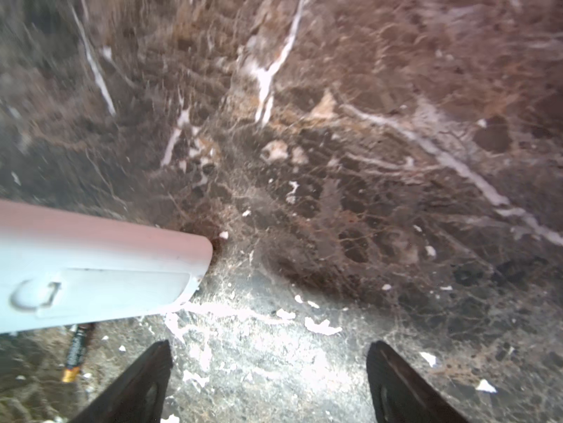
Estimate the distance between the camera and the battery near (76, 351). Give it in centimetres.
about 16.9 centimetres
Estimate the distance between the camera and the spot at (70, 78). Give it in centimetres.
about 17.3 centimetres
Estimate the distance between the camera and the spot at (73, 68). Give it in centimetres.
about 17.2 centimetres
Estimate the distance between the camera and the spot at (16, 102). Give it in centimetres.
about 18.3 centimetres
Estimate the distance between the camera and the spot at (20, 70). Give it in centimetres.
about 18.2 centimetres
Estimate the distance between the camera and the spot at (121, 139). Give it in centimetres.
about 16.5 centimetres
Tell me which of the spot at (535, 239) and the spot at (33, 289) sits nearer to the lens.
the spot at (33, 289)
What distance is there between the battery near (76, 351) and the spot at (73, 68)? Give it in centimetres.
about 20.2 centimetres
